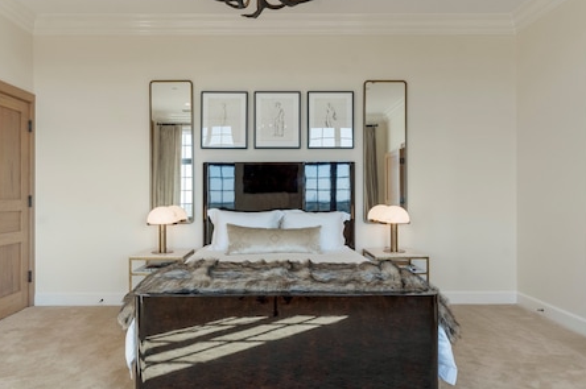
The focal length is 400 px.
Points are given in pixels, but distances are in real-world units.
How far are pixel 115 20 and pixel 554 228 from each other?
4.73 meters

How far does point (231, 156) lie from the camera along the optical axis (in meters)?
4.23

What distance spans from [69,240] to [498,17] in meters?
5.03

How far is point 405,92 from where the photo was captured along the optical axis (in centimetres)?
430

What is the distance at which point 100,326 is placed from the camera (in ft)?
11.3

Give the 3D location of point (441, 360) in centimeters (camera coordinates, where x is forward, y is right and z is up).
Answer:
(215, 78, -88)

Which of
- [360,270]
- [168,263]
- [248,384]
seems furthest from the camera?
[168,263]

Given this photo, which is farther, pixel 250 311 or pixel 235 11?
pixel 235 11

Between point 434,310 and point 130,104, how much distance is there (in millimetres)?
3584

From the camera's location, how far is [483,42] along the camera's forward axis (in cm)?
433

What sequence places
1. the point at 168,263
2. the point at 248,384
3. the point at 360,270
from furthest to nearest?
the point at 168,263
the point at 360,270
the point at 248,384

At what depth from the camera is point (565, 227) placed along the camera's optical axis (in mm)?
3604

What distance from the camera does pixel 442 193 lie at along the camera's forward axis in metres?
4.31

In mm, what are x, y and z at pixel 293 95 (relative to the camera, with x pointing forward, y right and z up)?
(4239, 0, 1040)

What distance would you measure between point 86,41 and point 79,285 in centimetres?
256

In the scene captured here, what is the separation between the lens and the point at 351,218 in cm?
422

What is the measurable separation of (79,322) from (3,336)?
0.57 metres

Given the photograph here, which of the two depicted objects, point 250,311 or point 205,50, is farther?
point 205,50

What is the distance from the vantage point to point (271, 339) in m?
2.03

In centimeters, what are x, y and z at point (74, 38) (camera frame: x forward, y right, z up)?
(414, -230, 163)

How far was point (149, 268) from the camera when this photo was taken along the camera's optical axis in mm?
3727

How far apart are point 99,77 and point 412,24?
10.9 feet

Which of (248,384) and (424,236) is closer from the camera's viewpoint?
(248,384)
